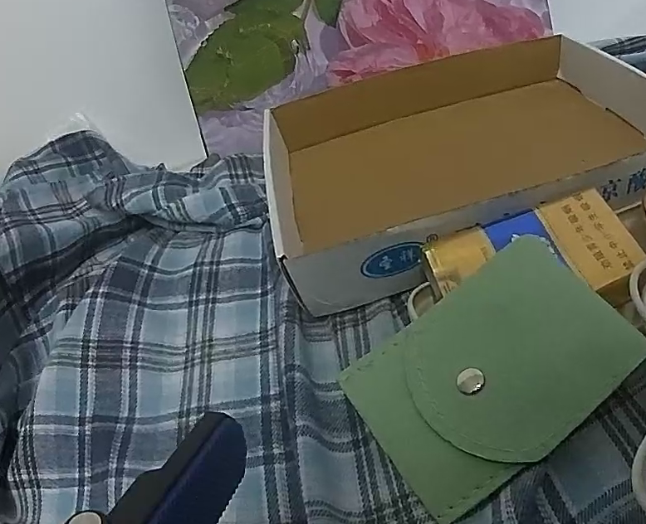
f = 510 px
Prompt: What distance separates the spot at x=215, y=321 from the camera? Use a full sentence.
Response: The spot at x=215, y=321 lies at roughly 27.0 centimeters from the camera.

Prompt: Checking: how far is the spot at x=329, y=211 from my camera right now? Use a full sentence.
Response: Seen from the camera, the spot at x=329, y=211 lies at a depth of 30.8 centimeters.

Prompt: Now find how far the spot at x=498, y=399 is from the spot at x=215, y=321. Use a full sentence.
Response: A straight line from the spot at x=215, y=321 to the spot at x=498, y=399 would be 16.1 centimeters long.

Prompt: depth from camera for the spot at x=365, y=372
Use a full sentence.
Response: The spot at x=365, y=372 appears at a camera distance of 18.5 centimeters.

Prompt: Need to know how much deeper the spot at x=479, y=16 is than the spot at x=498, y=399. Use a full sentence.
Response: Taking the spot at x=498, y=399 as the reference, the spot at x=479, y=16 is farther away by 19.7 centimeters.

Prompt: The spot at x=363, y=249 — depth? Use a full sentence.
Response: Seen from the camera, the spot at x=363, y=249 lies at a depth of 21.7 centimeters.

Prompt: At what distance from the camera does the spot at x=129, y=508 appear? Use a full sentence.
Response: The range from the camera to the spot at x=129, y=508 is 8.0 centimeters.

